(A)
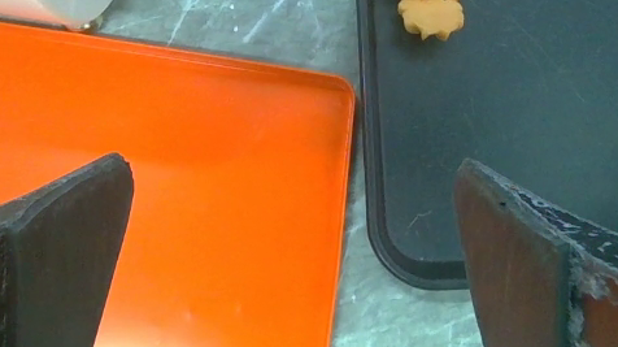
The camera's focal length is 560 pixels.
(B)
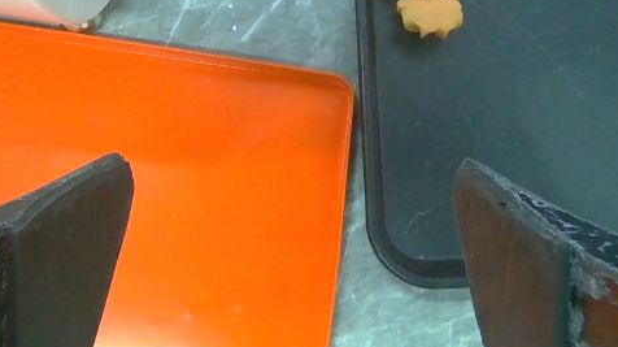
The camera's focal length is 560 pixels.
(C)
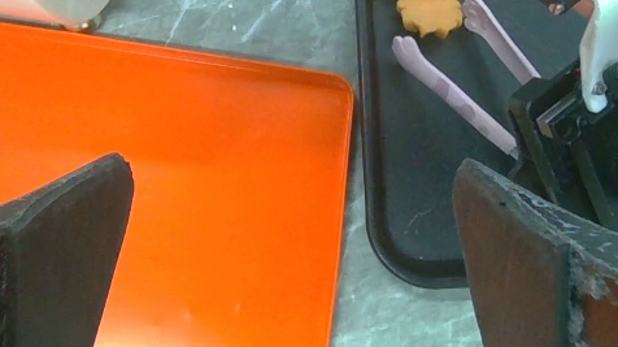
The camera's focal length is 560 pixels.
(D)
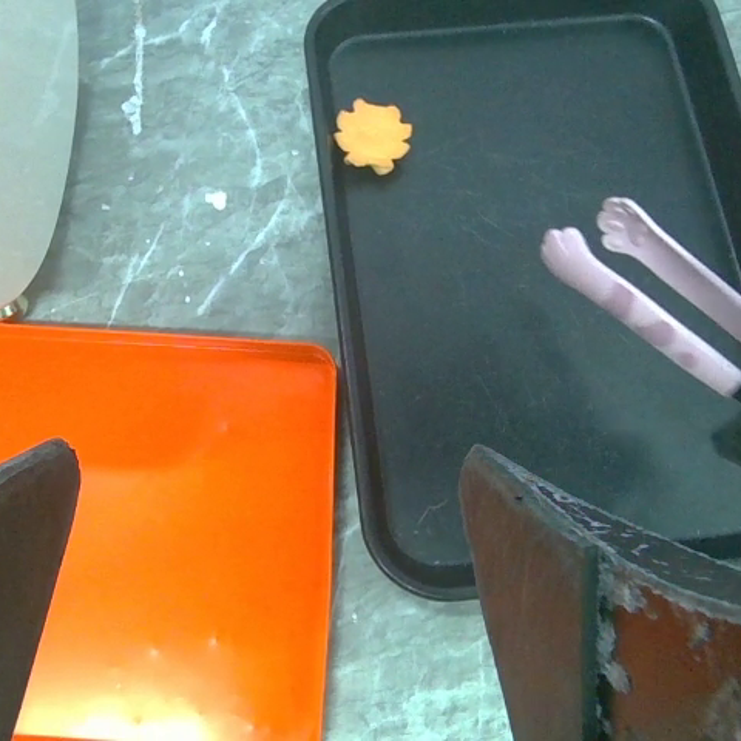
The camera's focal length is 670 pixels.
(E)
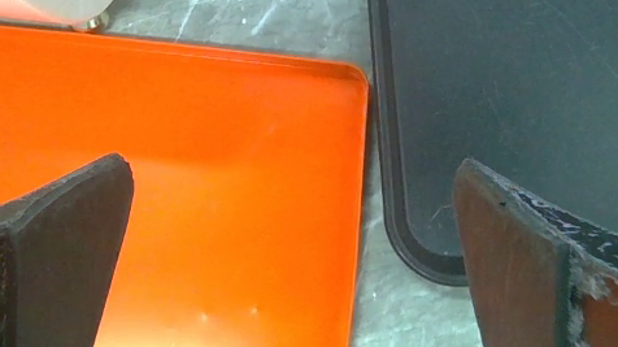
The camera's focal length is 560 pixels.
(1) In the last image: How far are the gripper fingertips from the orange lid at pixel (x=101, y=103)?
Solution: 23.3 cm.
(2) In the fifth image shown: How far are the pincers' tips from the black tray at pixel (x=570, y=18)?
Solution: 28.1 cm.
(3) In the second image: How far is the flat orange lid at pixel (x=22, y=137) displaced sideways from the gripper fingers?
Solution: 17.2 cm left.
